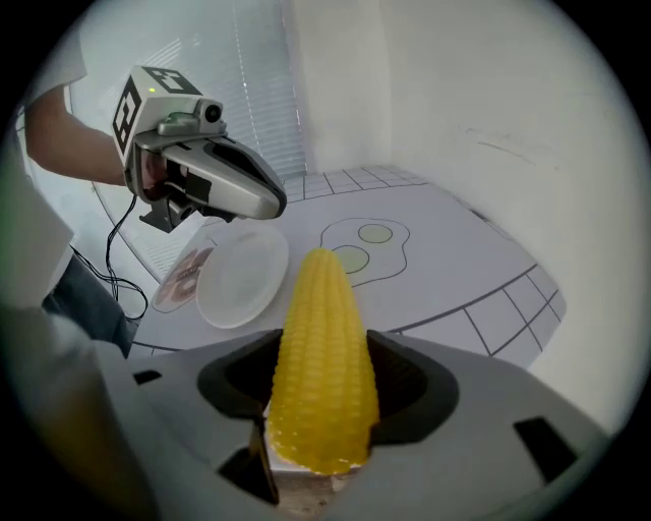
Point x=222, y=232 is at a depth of 278 millimetres.
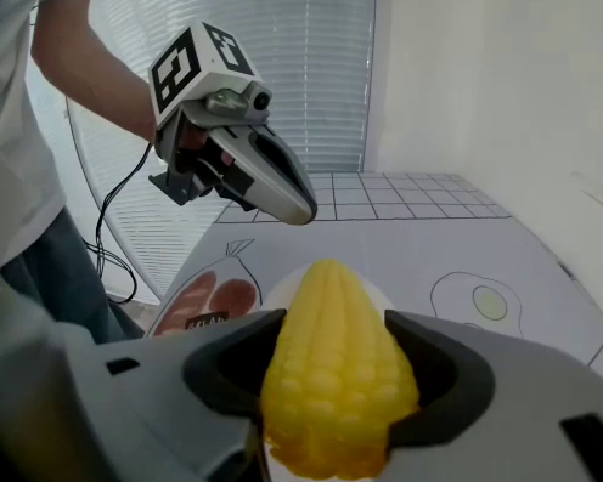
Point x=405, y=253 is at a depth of 214 millimetres.
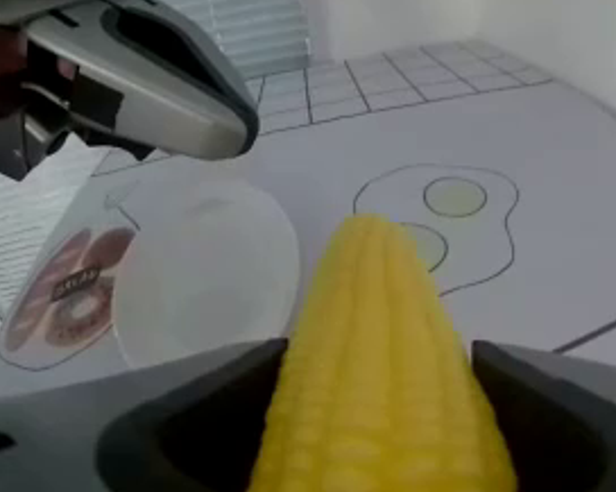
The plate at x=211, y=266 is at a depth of 234 millimetres.
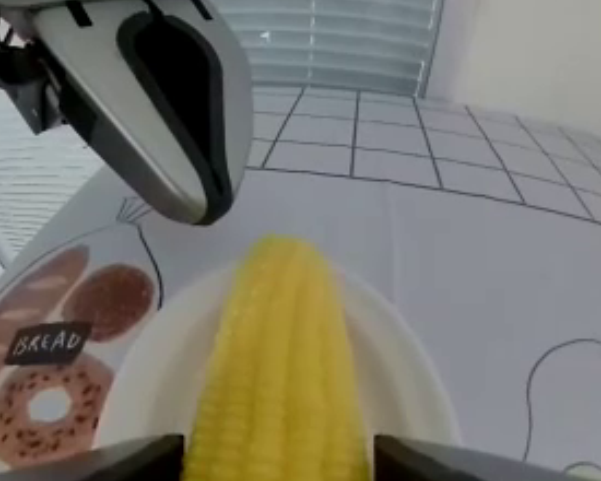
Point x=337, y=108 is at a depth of 355 millimetres.
